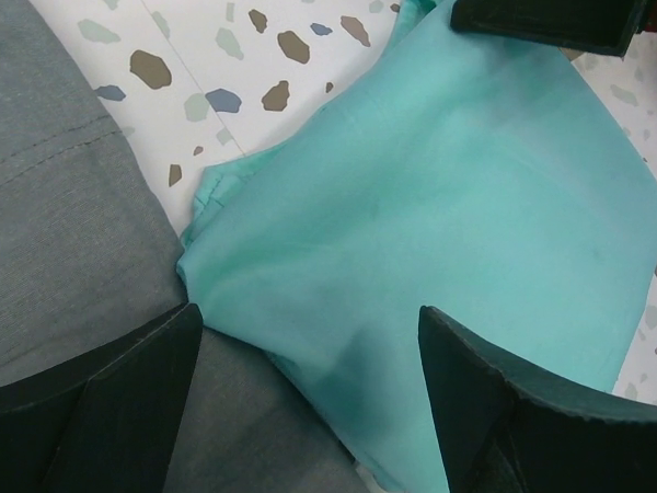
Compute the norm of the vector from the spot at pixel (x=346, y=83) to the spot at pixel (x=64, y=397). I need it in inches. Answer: 7.6
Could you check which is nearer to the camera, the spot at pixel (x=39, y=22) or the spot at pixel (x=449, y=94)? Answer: spot at pixel (x=39, y=22)
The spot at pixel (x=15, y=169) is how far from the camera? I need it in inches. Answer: 5.3
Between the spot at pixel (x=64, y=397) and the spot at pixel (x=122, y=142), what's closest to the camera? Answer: spot at pixel (x=64, y=397)
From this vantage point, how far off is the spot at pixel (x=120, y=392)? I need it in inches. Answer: 3.6
